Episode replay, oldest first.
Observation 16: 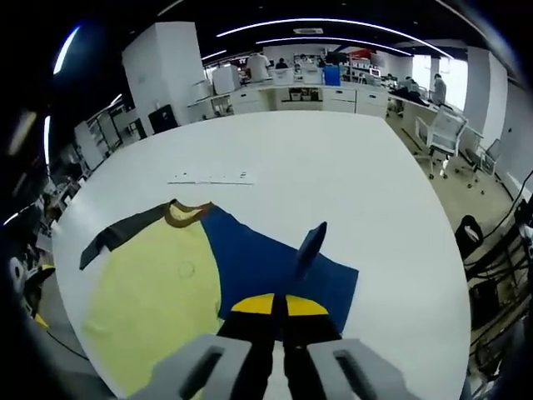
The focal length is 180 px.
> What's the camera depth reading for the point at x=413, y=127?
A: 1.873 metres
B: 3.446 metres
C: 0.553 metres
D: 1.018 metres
A
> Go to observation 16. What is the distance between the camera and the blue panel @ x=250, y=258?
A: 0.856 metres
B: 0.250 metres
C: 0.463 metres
B
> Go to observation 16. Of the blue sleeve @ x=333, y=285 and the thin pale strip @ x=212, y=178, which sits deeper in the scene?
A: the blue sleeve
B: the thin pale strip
B
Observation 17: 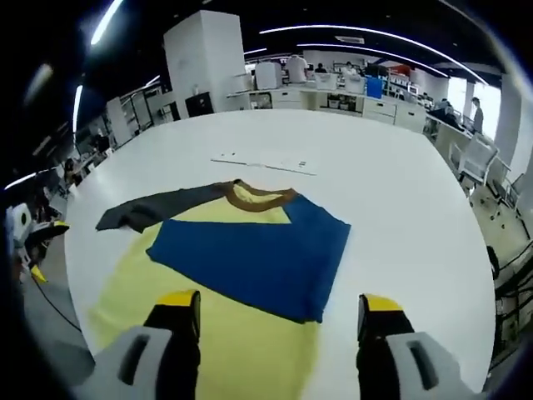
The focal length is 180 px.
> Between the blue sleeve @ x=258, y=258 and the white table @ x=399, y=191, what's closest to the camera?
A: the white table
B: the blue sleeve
B
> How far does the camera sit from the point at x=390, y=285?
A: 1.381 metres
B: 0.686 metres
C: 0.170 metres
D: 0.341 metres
C
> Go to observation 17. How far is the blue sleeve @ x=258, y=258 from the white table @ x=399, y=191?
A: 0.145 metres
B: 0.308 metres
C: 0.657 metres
B
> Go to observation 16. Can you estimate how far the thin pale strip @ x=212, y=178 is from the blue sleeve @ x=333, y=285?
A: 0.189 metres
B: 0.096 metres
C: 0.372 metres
C
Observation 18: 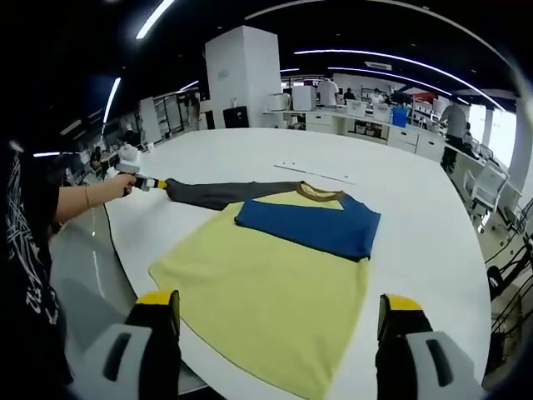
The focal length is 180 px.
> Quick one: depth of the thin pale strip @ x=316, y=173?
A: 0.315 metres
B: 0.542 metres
B
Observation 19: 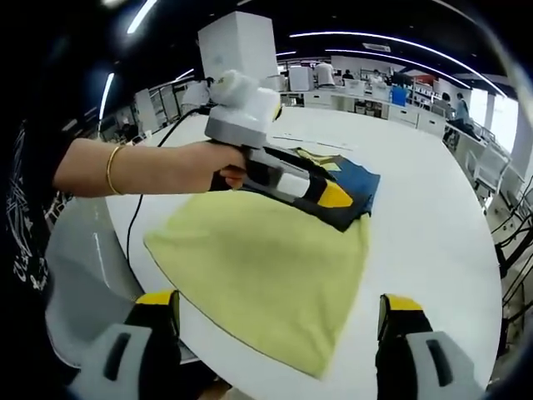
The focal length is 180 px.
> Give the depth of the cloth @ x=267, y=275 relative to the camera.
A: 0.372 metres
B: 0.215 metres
B
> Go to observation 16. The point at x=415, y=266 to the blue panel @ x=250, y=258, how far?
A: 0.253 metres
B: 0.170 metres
A
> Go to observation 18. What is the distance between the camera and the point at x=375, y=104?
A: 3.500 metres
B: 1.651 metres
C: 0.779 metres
B
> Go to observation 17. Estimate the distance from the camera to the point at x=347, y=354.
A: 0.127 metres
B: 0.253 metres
A
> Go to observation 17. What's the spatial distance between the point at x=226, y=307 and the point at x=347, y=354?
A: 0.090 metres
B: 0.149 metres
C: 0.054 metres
B
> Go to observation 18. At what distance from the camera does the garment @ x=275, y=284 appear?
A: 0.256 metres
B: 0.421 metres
A
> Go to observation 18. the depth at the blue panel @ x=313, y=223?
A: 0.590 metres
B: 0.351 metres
B
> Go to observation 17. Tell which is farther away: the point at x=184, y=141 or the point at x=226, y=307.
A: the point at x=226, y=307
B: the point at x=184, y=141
B
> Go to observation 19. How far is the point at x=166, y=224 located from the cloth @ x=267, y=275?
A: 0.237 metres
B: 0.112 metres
A
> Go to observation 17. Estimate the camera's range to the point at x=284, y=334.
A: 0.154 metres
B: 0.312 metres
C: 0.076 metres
A
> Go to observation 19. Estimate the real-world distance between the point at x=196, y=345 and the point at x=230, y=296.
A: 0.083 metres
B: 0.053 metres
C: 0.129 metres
A
